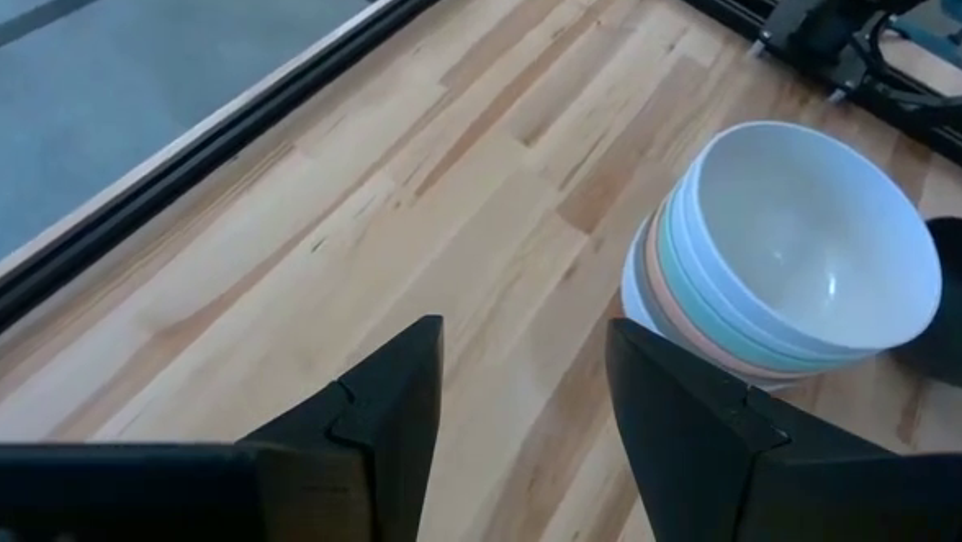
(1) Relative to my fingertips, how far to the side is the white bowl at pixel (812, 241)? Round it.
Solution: About 21 cm right, I think.
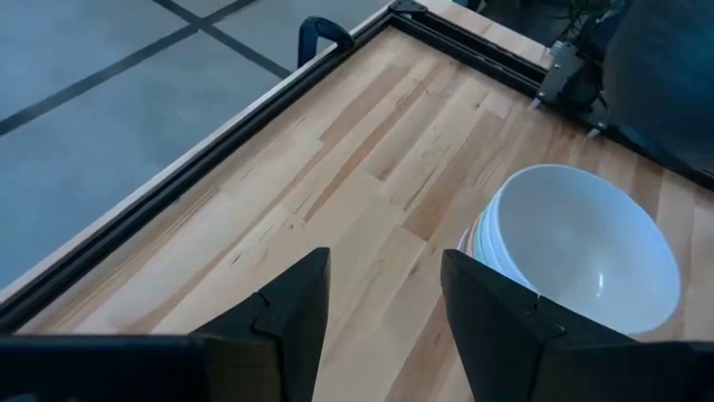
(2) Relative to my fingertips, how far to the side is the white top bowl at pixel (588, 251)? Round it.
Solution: About 20 cm right, I think.
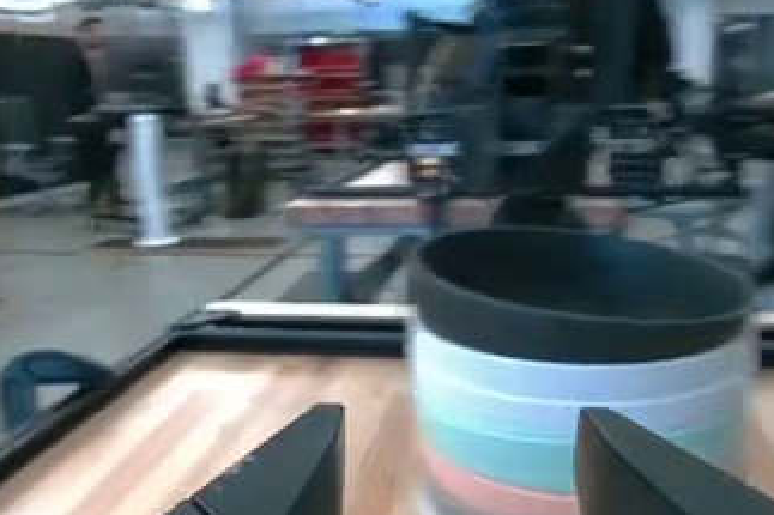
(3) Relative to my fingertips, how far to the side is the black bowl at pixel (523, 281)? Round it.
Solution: About 5 cm right, I think.
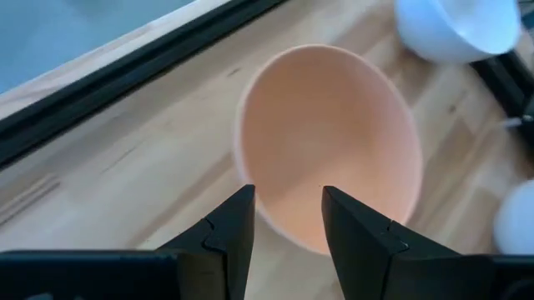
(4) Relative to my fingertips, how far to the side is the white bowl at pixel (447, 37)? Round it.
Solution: About 18 cm right, I think.
